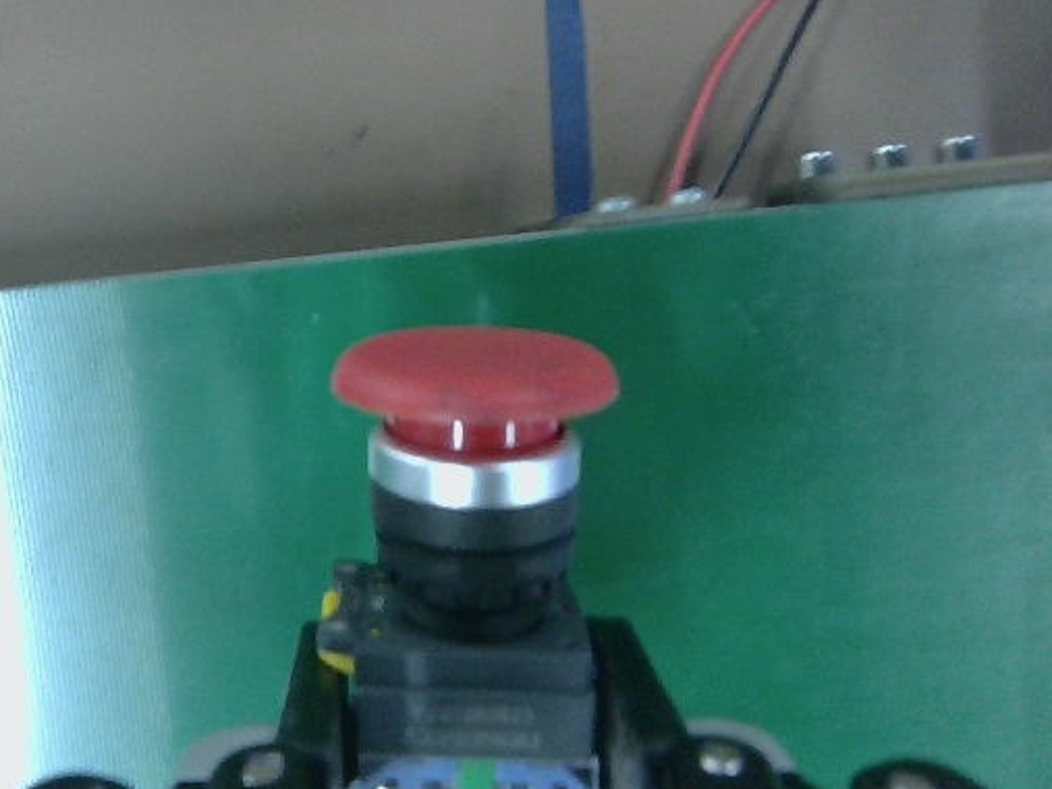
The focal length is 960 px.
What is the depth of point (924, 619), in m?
0.193
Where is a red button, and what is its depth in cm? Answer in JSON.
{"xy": [455, 391], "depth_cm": 13.3}
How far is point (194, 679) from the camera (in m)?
0.194
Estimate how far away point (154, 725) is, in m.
0.195
